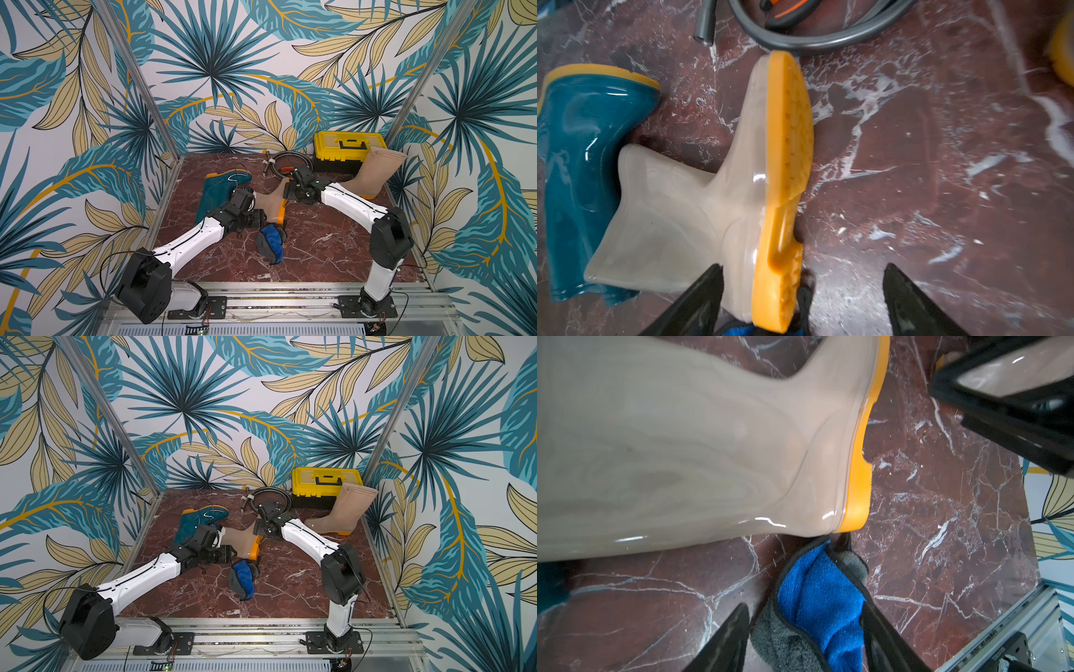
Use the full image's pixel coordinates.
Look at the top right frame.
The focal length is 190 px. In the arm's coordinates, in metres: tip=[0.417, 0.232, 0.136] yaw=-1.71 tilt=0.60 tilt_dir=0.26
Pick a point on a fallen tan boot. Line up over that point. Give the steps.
Fallen tan boot: at (676, 209)
Spot straight below the gripper: (830, 224)
Gap right in the picture ≈ -0.184 m
Gap up in the picture ≈ 0.012 m
Picture right, in the arm's axes = (cos(yaw), sin(yaw)) = (cos(-1.71), sin(-1.71)) = (-0.139, -0.990)
Picture up, in the arm's axes = (-sin(yaw), cos(yaw)) = (0.990, -0.139)
Move = gap right × picture right + gap up × picture up = -0.184 × (-0.139, -0.990) + 0.012 × (0.990, -0.139) = (0.037, 0.180) m
Goal = tip + move = (0.417, 0.232) + (0.037, 0.180) = (0.454, 0.412) m
Length of the move = √(0.037² + 0.180²) = 0.184 m
Lined up before the move (within 0.02 m)? 0.184 ≥ 0.02, so no
